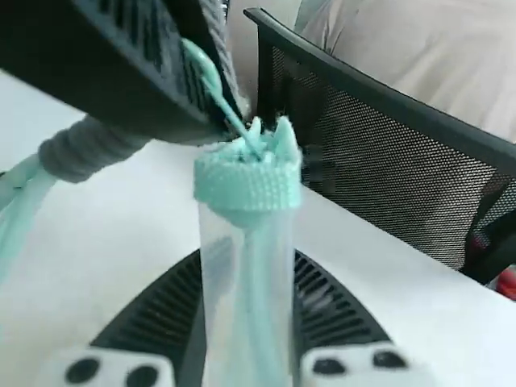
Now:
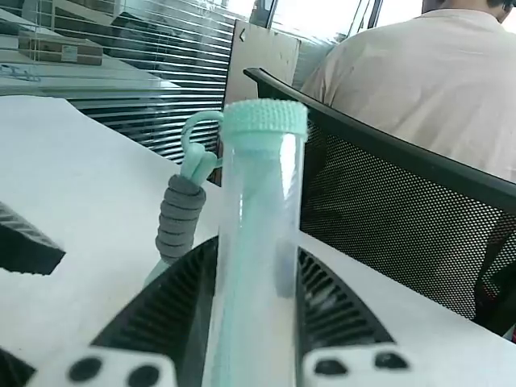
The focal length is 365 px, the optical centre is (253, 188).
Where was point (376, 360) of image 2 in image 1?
on the gripper
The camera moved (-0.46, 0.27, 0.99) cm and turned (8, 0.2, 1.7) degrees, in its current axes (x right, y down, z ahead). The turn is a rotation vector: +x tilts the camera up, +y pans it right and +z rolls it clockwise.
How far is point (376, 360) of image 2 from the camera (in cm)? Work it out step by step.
In image 1: it moves with the camera, so can't triangulate
Depth by eye: about 8.4 cm
